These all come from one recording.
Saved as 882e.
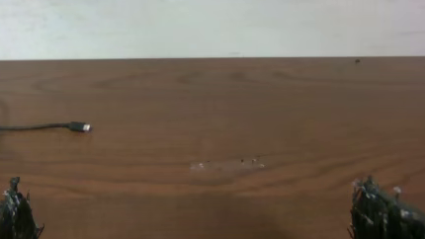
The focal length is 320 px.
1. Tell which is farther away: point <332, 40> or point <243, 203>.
point <332, 40>
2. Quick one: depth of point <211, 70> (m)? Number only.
0.564
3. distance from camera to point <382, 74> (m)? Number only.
0.572
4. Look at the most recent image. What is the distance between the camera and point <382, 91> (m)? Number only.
0.520
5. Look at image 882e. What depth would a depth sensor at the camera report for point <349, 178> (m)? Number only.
0.354
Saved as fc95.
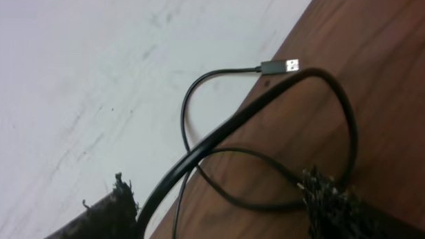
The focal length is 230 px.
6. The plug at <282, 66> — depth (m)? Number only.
0.276
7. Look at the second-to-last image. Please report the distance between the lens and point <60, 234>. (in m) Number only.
0.277
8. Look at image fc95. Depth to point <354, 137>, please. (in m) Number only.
0.170
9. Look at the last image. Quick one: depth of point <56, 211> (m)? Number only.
0.252
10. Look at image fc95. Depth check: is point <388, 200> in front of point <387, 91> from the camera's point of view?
Yes.
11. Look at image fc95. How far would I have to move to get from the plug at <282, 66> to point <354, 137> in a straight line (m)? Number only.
0.133
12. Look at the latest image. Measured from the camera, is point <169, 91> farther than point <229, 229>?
Yes.
